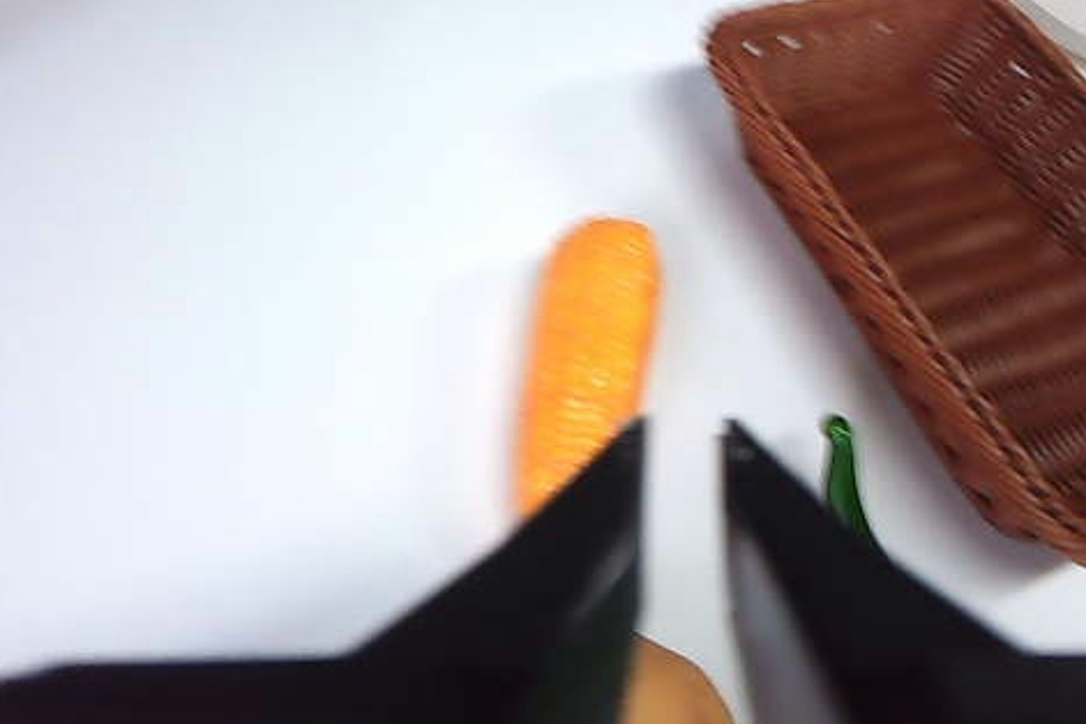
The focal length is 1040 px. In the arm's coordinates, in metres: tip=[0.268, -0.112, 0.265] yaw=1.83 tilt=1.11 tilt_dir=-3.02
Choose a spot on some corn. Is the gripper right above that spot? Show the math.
Corn: at (586, 358)
Spot straight below the gripper: below the image
Gap right in the image ≈ 0.014 m
Gap up in the image ≈ 0.150 m
Image right, in the arm's axes = (cos(yaw), sin(yaw)) = (cos(1.83), sin(1.83)) = (-0.256, 0.967)
Image up, in the arm's axes = (-sin(yaw), cos(yaw)) = (-0.967, -0.256)
Move = gap right × image right + gap up × image up = 0.014 × (-0.256, 0.967) + 0.150 × (-0.967, -0.256) = (-0.149, -0.025) m
Goal = tip + move = (0.268, -0.112) + (-0.149, -0.025) = (0.119, -0.137) m
Length of the move = √((-0.149)² + (-0.025)²) = 0.151 m
Lined up (within 0.02 m)? 0.151 ≥ 0.02, so no
